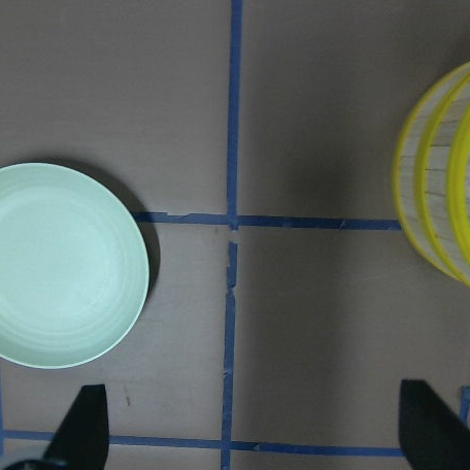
- how far in front of the tool tip is the green plate at (43, 261), along the approach
(in cm) Leave out the unit.
= 31.3
- Q: lateral offset of the green plate at (43, 261) from the end effector's fingertips. (in cm) Leave out the unit. Count right as positive.
= -18.3
